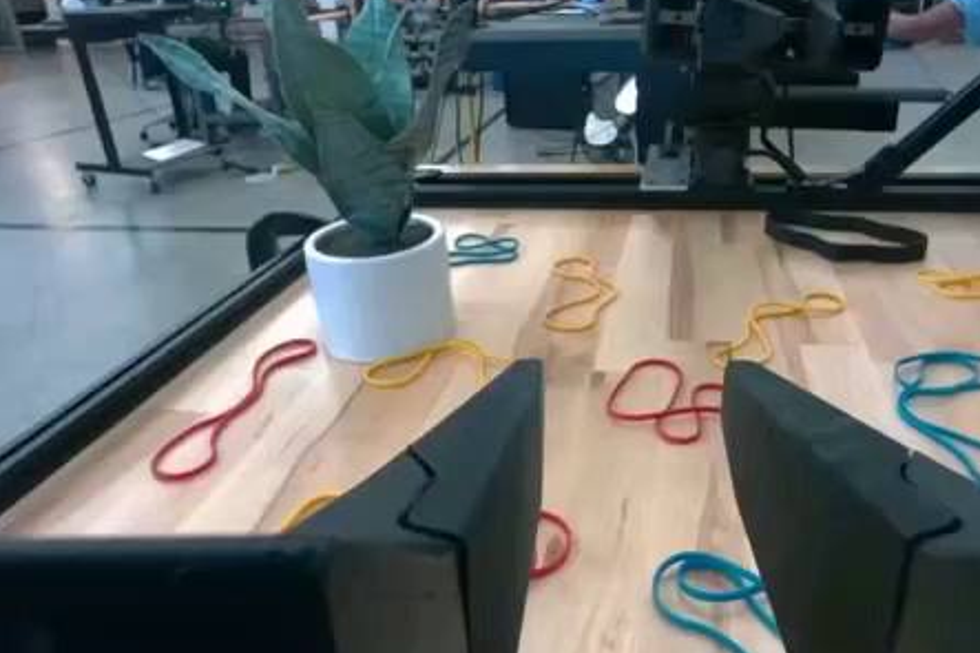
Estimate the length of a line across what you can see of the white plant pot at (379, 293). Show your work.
Actual size ≈ 9.1 cm
Edges: (314, 297), (450, 280)
Size in the image = √((450 − 314)² + (297 − 280)²) = 137 px
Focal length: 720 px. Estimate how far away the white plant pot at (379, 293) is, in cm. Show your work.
Distance = focal length × actual size / size in the image = 720 × 9.1 / 137 = 47.8 cm
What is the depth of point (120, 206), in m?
3.43
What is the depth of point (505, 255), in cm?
63.3
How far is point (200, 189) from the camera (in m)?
3.61
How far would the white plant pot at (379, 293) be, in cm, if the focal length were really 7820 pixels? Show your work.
Distance = focal length × actual size / size in the image = 7820 × 9.1 / 137 = 519.4 cm
